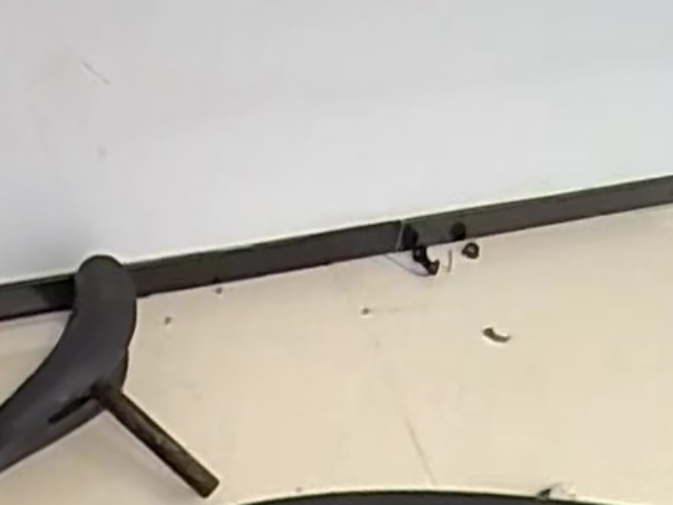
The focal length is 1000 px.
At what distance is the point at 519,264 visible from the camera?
3.883ft

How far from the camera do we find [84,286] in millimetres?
918

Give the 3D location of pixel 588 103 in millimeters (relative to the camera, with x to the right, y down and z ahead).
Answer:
(271, -160, 1072)

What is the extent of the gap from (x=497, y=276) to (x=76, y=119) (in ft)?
1.77

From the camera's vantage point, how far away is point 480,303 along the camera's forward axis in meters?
1.16

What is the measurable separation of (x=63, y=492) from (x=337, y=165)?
0.41 metres

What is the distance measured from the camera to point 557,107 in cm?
106.2

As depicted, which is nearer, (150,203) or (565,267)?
(150,203)

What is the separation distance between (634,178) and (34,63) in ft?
2.44

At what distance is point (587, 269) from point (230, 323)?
42.9cm

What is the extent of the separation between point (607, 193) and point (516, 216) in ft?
0.42

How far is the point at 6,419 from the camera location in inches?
32.63

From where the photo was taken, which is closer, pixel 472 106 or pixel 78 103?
pixel 78 103

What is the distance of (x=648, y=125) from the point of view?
1155 mm

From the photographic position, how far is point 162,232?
1004mm

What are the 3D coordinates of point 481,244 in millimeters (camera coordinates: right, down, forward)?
(171, -10, 1174)

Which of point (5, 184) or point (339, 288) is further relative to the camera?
point (339, 288)

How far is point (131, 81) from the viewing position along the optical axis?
0.86 meters

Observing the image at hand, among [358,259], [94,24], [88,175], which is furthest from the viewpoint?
[358,259]

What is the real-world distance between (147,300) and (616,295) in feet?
1.80

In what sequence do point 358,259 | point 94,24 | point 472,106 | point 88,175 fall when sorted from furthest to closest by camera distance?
point 358,259, point 472,106, point 88,175, point 94,24

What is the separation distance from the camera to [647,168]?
1213 mm

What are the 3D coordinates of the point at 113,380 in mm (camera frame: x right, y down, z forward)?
(-200, 115, 891)
